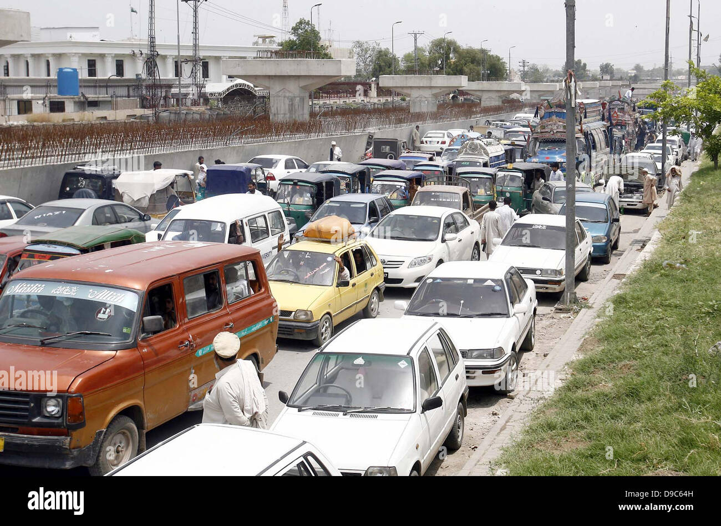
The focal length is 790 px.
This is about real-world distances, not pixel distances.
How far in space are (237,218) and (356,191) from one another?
8881 mm

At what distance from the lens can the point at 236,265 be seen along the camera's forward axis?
9570 mm

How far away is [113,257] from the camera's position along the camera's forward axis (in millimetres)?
8617

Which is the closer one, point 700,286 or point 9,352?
point 9,352

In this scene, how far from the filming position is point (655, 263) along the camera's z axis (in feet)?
54.1

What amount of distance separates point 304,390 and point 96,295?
2254 millimetres

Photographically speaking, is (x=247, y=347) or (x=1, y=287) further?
(x=1, y=287)

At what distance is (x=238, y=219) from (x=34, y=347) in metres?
7.45

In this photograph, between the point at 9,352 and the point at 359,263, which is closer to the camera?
the point at 9,352

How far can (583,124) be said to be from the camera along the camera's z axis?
3512 cm

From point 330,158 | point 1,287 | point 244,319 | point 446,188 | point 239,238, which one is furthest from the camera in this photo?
point 330,158

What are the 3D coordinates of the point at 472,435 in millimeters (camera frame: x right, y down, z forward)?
(1301, 1996, 9102)

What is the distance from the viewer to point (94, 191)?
21125 mm

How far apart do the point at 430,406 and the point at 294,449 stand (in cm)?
249

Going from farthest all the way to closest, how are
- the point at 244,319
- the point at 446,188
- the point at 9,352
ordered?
the point at 446,188 > the point at 244,319 > the point at 9,352

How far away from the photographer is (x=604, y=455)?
23.4 feet

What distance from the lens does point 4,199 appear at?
17.0 m

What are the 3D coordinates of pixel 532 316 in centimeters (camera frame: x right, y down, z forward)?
(270, 84, 1235)

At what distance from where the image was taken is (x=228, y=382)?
6367 mm

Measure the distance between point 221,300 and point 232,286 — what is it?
14.8 inches

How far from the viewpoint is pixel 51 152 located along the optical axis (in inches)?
913

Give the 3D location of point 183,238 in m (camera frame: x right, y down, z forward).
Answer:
(-3.20, -0.45, 14.20)

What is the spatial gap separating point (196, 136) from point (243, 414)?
84.5 feet
